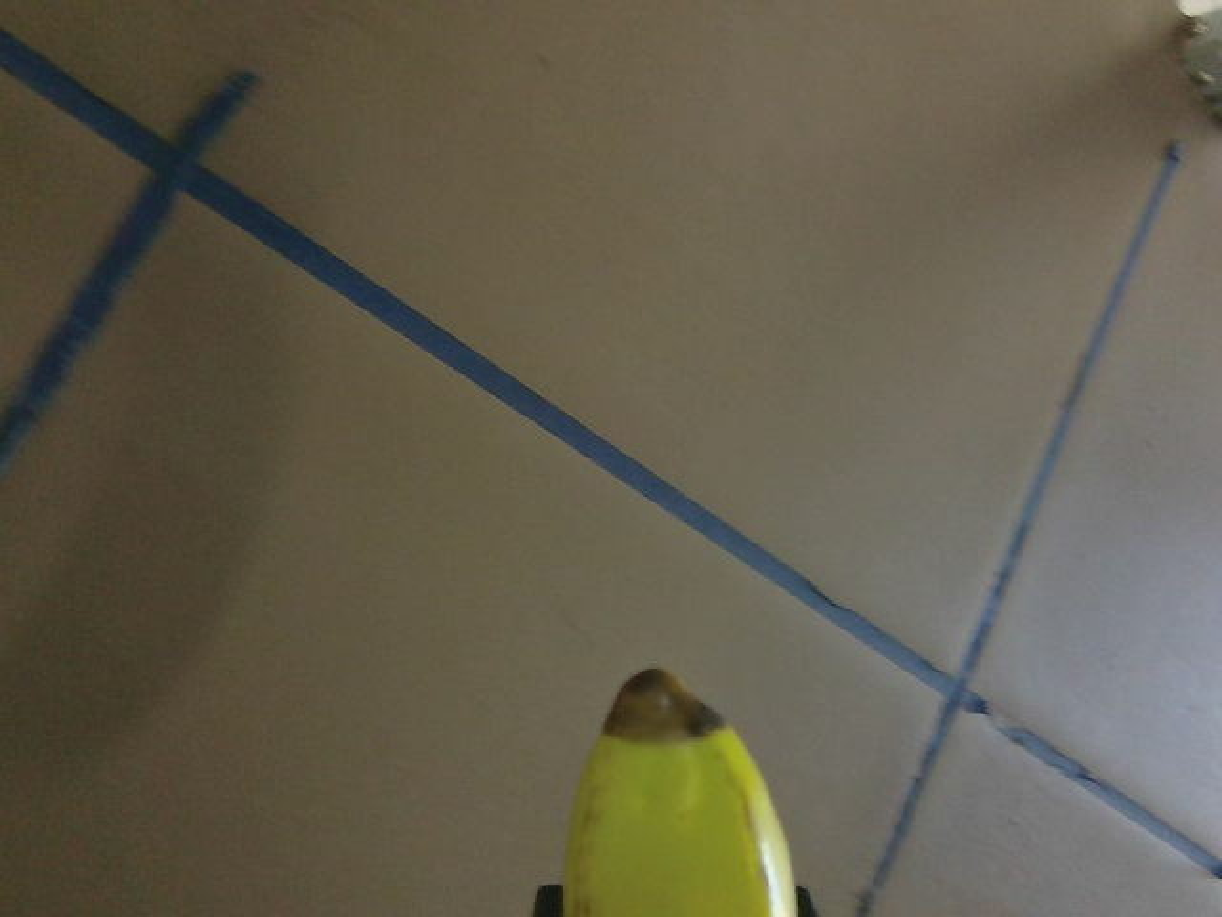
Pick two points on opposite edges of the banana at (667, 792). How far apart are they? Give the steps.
Physical size ≈ 2.8 cm
Edges: (579, 792), (766, 792)
Size in the image = 766 - 579 = 187 px
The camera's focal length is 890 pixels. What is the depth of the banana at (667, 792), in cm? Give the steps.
Distance from the camera = focal length × physical size / size in the image = 890 × 2.8 / 187 = 13.3 cm
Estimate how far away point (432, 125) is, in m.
0.320
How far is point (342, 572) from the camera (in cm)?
31.9
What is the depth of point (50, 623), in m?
0.274
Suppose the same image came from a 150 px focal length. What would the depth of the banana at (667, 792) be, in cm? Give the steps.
Distance from the camera = focal length × physical size / size in the image = 150 × 2.8 / 187 = 2.2 cm
